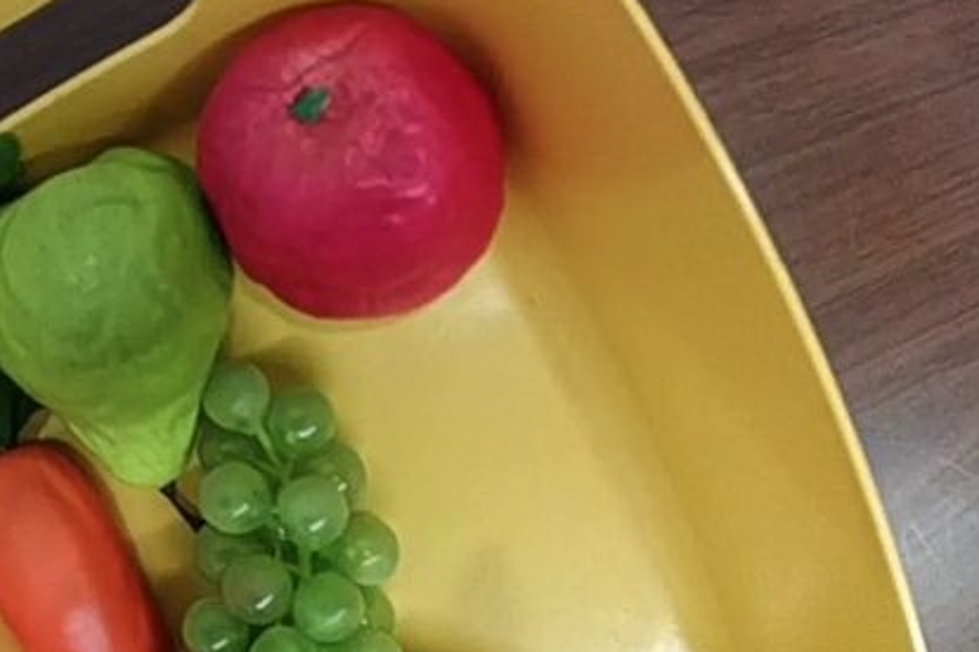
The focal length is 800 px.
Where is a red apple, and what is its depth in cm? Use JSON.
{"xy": [351, 157], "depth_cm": 15.8}
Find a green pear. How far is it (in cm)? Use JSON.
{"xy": [102, 298], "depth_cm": 16.3}
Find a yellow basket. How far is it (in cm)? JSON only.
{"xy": [741, 405], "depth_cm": 14.2}
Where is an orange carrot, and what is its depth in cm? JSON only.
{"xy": [55, 568], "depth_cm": 18.6}
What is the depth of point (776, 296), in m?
0.111
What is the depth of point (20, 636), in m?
0.187
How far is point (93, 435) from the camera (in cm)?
19.0
